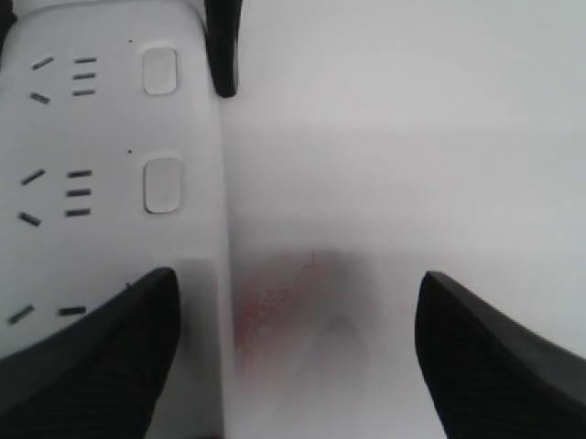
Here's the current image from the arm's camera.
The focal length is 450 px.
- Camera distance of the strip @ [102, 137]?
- 14.6cm
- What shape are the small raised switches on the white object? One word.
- Rectangular
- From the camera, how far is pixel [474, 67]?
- 18.4cm
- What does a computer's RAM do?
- Temporarily holds data in use
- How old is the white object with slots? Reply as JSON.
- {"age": null, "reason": "can't tell from the photo"}
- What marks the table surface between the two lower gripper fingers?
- There is a blurry reddish smudge on the pale, shiny surface.
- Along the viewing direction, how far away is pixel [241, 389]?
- 14.9cm
